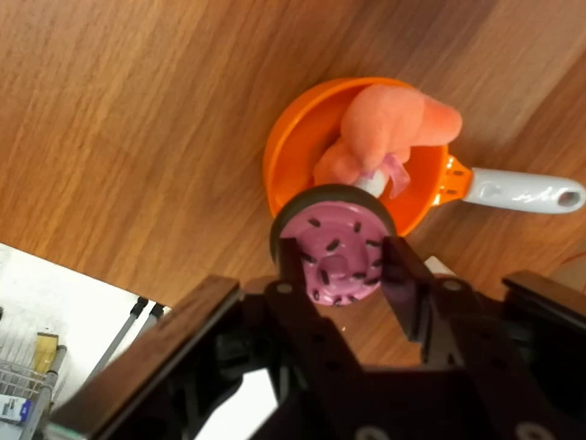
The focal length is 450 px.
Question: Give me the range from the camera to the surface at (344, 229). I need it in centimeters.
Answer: 17.1 cm.

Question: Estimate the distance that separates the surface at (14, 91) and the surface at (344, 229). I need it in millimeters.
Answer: 160 mm.

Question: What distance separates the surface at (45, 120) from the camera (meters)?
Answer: 0.204 m.

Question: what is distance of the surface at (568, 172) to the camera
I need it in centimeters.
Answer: 26.1 cm.

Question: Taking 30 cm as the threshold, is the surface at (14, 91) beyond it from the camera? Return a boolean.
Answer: False

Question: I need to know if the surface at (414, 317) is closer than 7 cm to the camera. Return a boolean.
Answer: False

